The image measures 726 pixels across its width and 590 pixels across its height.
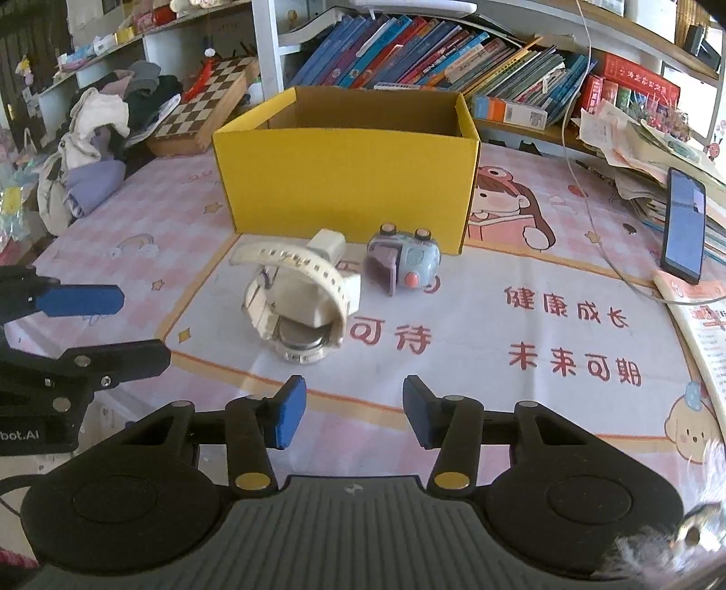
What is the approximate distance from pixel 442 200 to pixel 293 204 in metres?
0.138

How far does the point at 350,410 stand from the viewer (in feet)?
0.702

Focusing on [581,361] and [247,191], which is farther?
[247,191]

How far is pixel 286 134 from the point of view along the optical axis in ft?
0.845

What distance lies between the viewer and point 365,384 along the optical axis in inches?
8.92

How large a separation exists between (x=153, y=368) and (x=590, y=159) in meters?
0.728

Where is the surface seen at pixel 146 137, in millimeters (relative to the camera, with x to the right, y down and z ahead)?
(-425, -342, 545)

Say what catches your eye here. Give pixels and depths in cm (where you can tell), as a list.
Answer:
- cream wristwatch [299,300]: 22.5 cm
- small white charger cube [329,242]: 29.5 cm
- open yellow cardboard box [349,176]: 27.7 cm
- phone [685,227]

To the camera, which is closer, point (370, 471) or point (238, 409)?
point (238, 409)

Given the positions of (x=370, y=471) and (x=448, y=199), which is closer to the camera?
(x=370, y=471)

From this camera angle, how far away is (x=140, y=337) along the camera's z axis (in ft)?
0.846

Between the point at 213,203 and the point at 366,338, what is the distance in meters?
0.294

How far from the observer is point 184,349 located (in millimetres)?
249

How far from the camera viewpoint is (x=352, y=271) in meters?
0.304

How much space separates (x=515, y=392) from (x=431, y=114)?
0.365 metres

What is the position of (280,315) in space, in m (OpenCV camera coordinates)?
(-0.052, 0.009, 0.239)

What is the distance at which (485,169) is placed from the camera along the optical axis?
0.459 m

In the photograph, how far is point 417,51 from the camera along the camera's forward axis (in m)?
0.527
